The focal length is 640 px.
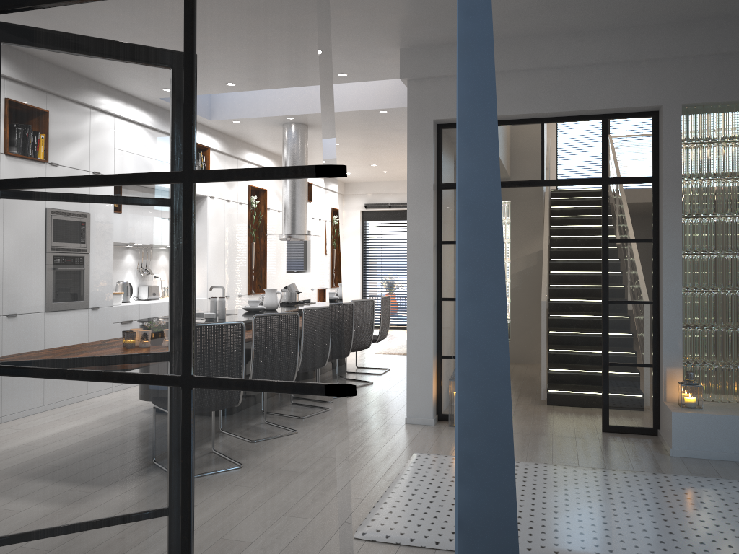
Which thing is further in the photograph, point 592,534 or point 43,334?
point 592,534

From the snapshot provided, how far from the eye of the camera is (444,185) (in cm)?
582

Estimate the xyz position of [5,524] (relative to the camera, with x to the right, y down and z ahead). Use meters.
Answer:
(-1.00, 0.73, 1.75)

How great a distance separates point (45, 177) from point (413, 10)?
3.76m

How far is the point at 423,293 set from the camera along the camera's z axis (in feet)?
18.6

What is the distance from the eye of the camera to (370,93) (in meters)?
7.92

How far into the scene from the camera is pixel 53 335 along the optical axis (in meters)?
1.72

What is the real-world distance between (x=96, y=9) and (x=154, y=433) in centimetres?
112

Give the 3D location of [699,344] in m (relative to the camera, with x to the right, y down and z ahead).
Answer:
(2.66, 0.68, 5.15)

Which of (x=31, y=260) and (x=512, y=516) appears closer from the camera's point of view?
(x=512, y=516)

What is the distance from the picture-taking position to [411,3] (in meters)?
4.75

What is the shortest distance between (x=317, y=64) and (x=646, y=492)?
354 cm

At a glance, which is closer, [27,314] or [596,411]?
[27,314]

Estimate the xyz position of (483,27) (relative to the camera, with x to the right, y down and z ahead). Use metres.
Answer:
(0.27, -0.55, 1.52)

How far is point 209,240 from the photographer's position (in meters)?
1.59

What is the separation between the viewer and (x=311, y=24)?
1.52 metres

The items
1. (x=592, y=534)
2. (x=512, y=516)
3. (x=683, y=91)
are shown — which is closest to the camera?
(x=512, y=516)

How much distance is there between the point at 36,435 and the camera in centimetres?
173

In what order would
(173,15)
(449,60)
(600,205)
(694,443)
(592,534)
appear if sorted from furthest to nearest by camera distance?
(600,205), (449,60), (694,443), (592,534), (173,15)

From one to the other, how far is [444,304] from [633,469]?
2089 millimetres

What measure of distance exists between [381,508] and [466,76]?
110 inches

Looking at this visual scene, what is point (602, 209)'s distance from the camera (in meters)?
5.44

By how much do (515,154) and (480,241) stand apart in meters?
4.36
